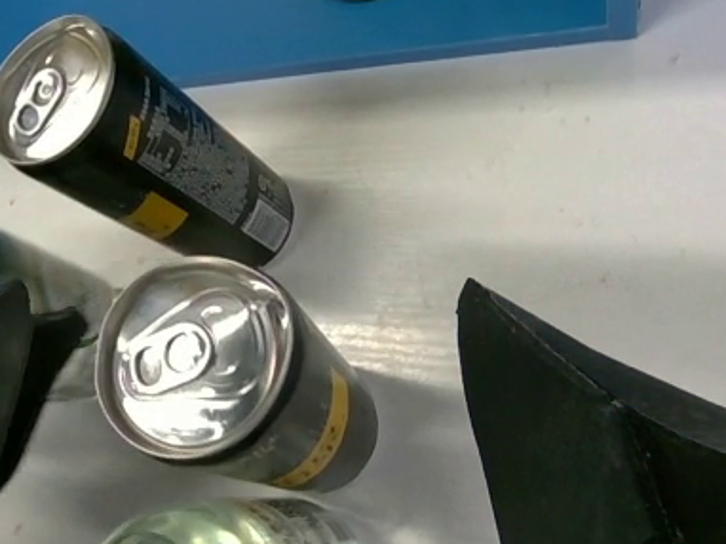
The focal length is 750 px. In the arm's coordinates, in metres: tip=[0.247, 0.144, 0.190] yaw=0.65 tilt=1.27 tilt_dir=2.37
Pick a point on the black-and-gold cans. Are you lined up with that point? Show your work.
Black-and-gold cans: pixel (147, 139)
Spot straight below the gripper: (450, 403)
Offset right in the image ≈ -0.068 m
Offset up in the image ≈ 0.077 m
Image right, in the arm's axes = (cos(yaw), sin(yaw)) = (cos(0.65), sin(0.65)) = (0.796, 0.605)
Image up, in the arm's axes = (-sin(yaw), cos(yaw)) = (-0.605, 0.796)
Move = offset right * image right + offset up * image up = -0.068 * (0.796, 0.605) + 0.077 * (-0.605, 0.796) = (-0.101, 0.020) m
New position = tip + move = (0.247, 0.144) + (-0.101, 0.020) = (0.146, 0.164) m
Distance to move = sqrt((-0.101)^2 + 0.020^2) = 0.103 m
Lined up (within 0.02 m)? 0.103 >= 0.02, so no
